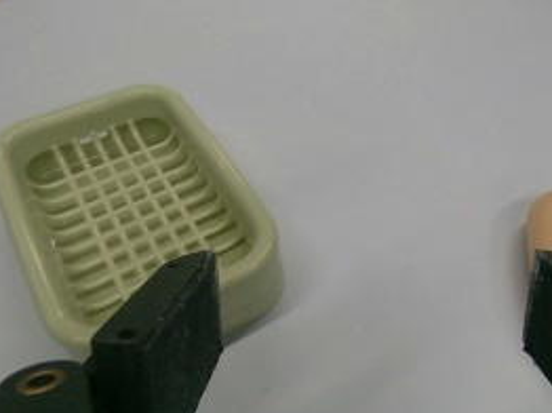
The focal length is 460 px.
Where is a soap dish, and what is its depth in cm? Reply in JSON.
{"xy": [125, 194], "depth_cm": 19.5}
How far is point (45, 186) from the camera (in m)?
0.194
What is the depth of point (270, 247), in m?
0.166
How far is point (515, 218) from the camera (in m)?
0.222
